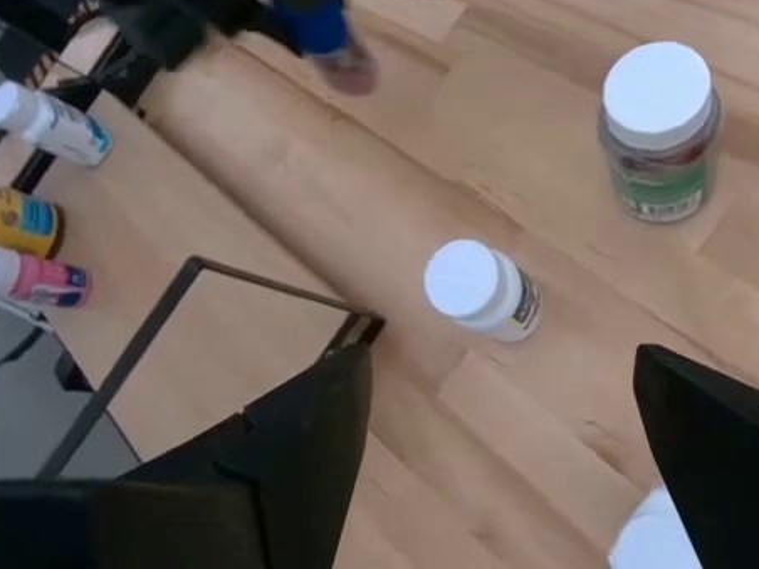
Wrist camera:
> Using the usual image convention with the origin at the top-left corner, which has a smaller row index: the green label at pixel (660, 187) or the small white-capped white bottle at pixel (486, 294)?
the green label
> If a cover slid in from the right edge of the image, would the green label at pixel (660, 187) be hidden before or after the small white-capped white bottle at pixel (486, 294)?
before
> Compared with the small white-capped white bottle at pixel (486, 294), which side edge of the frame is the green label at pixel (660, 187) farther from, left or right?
left
